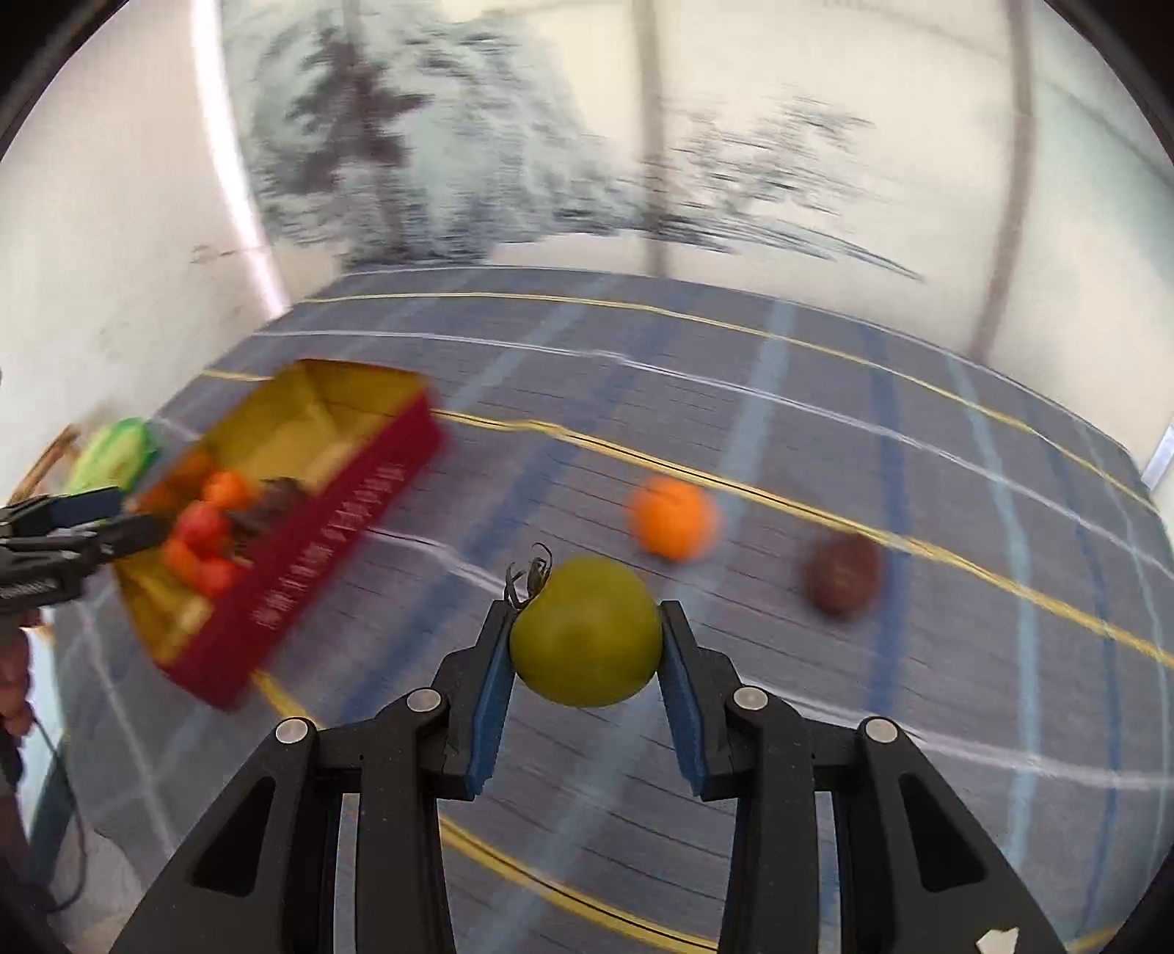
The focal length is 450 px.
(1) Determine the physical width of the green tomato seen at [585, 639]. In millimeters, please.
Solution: 34 mm
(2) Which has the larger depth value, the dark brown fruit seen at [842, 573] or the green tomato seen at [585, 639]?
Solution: The dark brown fruit
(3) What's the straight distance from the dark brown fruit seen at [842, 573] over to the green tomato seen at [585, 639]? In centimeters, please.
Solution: 14.1 cm
